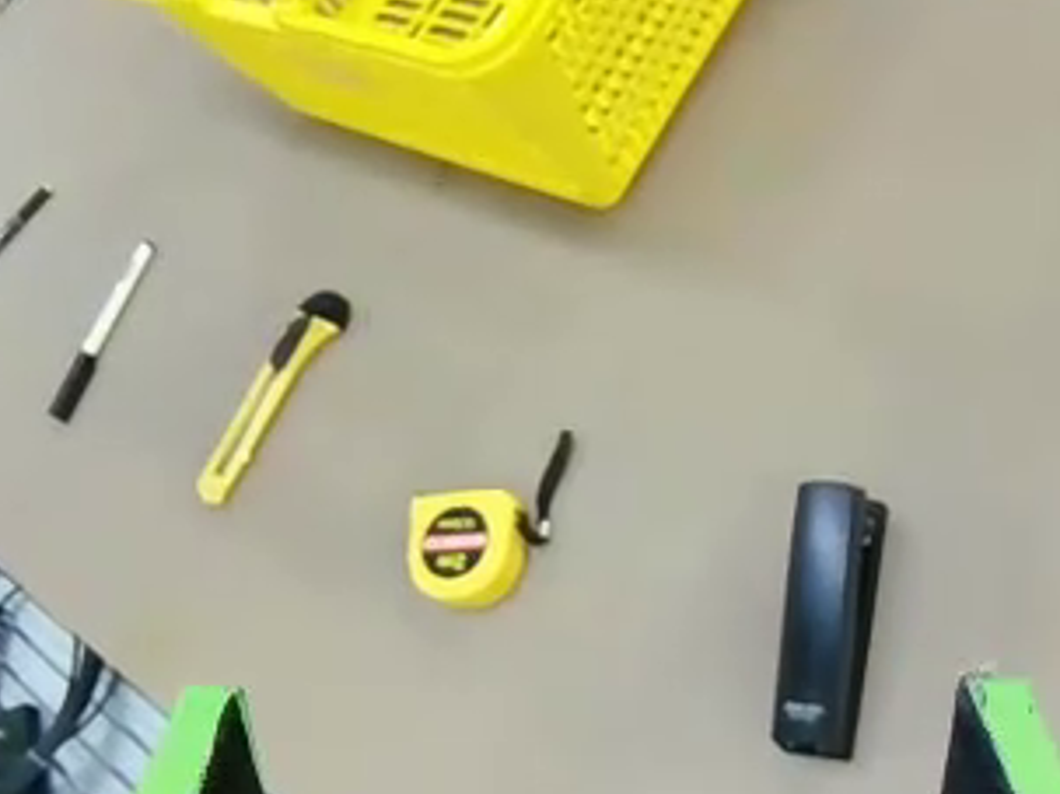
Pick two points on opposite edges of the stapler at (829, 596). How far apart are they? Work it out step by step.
Real size ≈ 11.6 cm
Edges: (808, 755), (845, 484)
Size in pixels = √((845 − 808)² + (755 − 484)²) = 274 px
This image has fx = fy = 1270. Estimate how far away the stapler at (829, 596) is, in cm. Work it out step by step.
Depth = focal length × real size / size in pixels = 1270 × 11.6 / 274 = 53.8 cm
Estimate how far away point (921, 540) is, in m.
0.56
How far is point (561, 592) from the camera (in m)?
0.61
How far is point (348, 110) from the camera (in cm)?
75.7
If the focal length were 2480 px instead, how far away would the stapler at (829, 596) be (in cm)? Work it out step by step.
Depth = focal length × real size / size in pixels = 2480 × 11.6 / 274 = 105.0 cm
